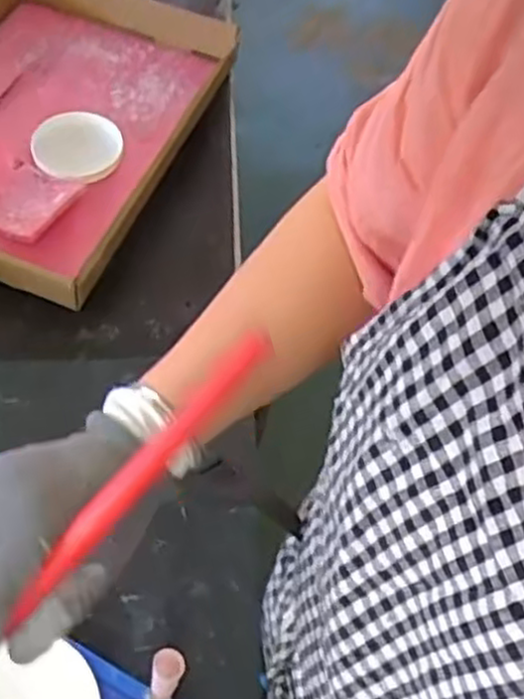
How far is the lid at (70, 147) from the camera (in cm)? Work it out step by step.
Edge pixels: (29, 147), (123, 147)
Real span ≈ 10.2 cm
Span in the image = 123 - 29 = 94 px
Focal length ≈ 750 px
Depth = focal length · real span / span in the image = 750 · 10.2 / 94 = 81.4 cm
